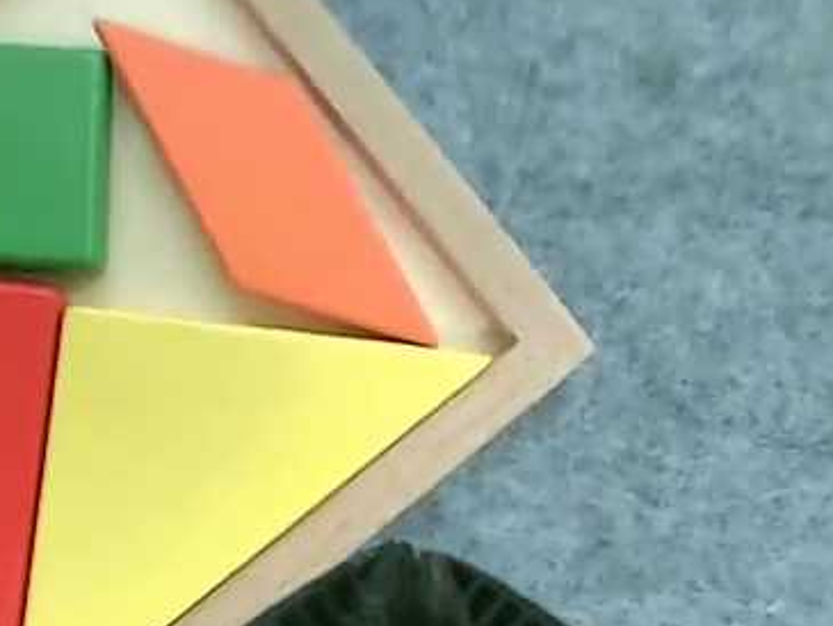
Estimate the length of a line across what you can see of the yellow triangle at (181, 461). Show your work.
True size ≈ 4.7 cm
Endpoints: (66, 319), (256, 553)
Apparent size = √((256 - 66)² + (553 - 319)²) = 301 px
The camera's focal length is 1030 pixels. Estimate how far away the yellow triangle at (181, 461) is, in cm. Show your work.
Distance from the camera = focal length × true size / apparent size = 1030 × 4.7 / 301 = 16.1 cm
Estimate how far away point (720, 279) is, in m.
0.186
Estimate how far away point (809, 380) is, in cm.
18.7
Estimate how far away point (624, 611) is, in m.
0.181
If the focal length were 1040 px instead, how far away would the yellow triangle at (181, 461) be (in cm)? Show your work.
Distance from the camera = focal length × true size / apparent size = 1040 × 4.7 / 301 = 16.2 cm
